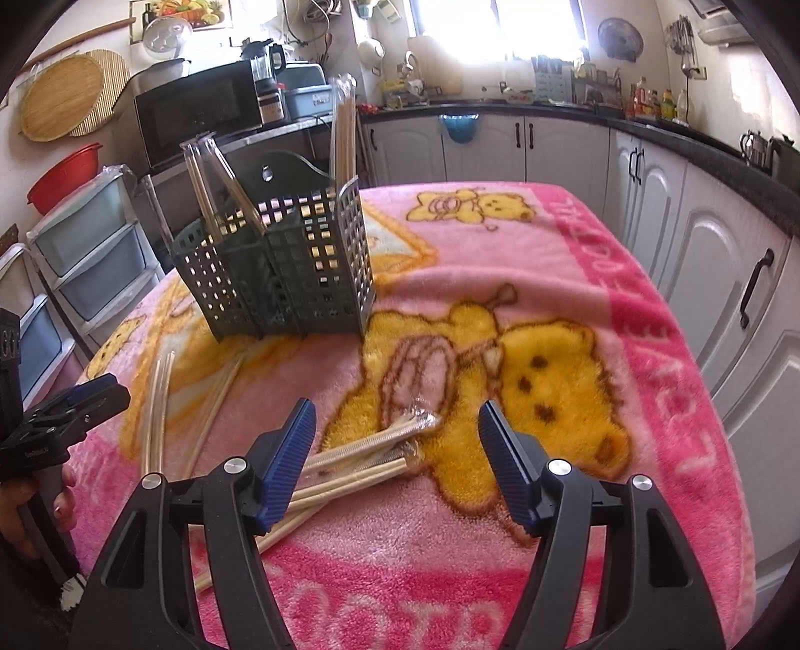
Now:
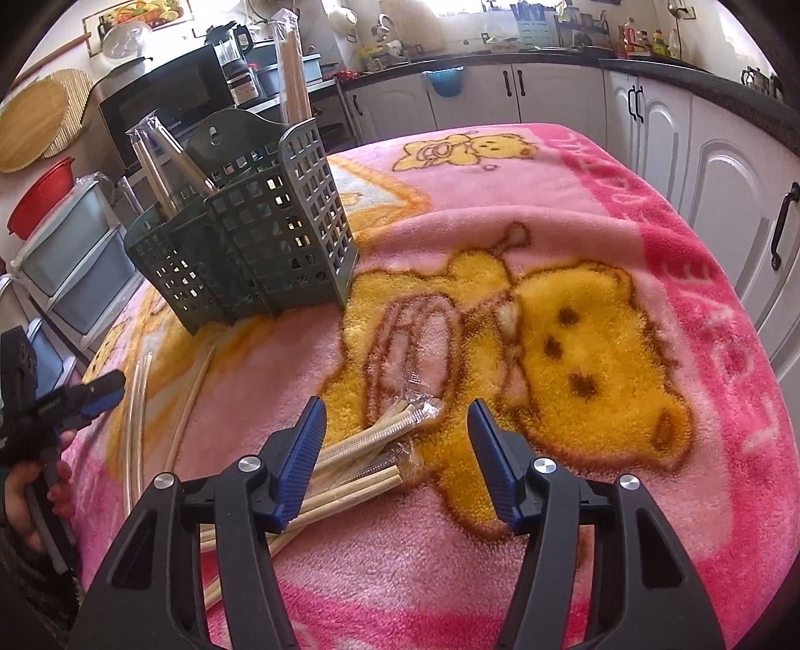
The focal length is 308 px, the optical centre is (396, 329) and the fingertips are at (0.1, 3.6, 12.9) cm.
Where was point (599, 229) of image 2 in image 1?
[575, 294]
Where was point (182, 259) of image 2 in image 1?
[228, 276]
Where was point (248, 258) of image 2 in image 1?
[289, 286]
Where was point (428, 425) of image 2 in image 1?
[428, 431]
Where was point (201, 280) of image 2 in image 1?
[241, 297]
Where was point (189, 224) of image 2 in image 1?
[242, 249]
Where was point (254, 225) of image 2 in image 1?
[302, 262]
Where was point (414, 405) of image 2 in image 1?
[419, 417]
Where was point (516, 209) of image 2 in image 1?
[509, 272]
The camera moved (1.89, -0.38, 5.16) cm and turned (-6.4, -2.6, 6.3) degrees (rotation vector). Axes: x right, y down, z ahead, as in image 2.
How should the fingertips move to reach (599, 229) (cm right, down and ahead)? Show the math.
In image 1: (575, 294)
Lens distortion: too large to triangulate
Depth by eye ~ 18.0 cm
Right of the camera ~ 14.8 cm
Down from the camera ~ -7.3 cm
From the fingertips = (right, down, depth) - fingertips = (14.8, -7.3, 18.0) - (0.1, 3.6, 12.9) = (14.7, -10.9, 5.1) cm
Between the fingers? no
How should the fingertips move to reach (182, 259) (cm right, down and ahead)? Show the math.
In image 1: (228, 276)
Lens distortion: too large to triangulate
Depth by eye ~ 18.6 cm
Right of the camera ~ -16.1 cm
Down from the camera ~ -5.3 cm
From the fingertips = (right, down, depth) - fingertips = (-16.1, -5.3, 18.6) - (0.1, 3.6, 12.9) = (-16.2, -8.9, 5.7) cm
Between the fingers? no
